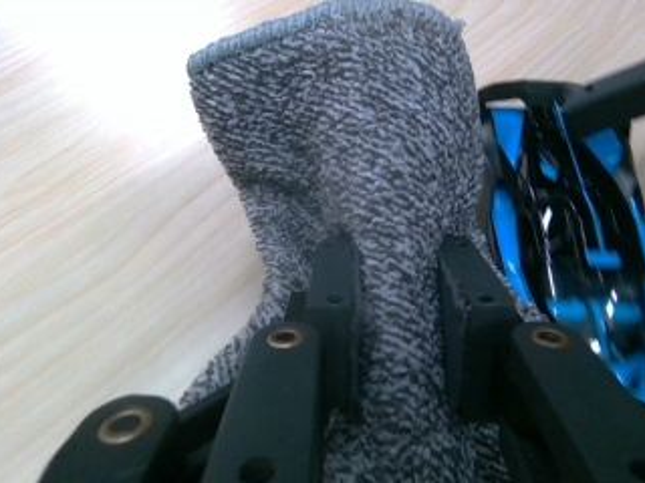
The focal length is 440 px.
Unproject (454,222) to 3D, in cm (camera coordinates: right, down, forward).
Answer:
(2.7, -0.4, 8.6)

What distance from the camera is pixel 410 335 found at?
7.6 cm

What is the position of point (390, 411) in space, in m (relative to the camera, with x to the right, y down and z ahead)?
(0.012, 0.029, 0.074)

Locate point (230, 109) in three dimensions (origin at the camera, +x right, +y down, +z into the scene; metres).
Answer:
(-0.019, -0.028, 0.095)

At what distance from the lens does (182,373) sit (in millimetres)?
158

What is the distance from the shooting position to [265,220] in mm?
112

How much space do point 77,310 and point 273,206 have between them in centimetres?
10.7

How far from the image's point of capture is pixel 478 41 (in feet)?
0.818

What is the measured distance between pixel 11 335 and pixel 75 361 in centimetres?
2.7

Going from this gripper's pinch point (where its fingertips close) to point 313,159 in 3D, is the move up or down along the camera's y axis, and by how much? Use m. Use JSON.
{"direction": "up", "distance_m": 0.025}

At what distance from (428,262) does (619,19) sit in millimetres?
285

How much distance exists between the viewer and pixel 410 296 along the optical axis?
0.077m

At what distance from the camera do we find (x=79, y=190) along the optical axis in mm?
198

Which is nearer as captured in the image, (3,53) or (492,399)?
(492,399)

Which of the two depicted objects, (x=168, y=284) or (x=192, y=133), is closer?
(x=168, y=284)

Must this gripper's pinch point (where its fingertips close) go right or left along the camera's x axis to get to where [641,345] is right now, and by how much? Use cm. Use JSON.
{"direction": "right", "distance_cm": 8.5}

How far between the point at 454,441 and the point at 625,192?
0.458ft

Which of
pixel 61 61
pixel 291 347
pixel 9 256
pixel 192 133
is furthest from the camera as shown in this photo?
pixel 61 61

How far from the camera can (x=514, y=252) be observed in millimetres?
152

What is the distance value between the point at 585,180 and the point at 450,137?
106 mm

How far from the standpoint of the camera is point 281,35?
8.7 cm

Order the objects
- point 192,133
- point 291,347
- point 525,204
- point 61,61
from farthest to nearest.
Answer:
point 61,61 → point 192,133 → point 525,204 → point 291,347

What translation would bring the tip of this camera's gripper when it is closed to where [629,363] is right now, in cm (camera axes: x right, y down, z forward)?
(8.2, 3.2, 2.1)

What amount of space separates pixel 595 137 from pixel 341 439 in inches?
6.57

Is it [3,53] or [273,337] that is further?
[3,53]

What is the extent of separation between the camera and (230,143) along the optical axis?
100 mm

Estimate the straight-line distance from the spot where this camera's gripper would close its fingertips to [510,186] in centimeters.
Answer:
8.2
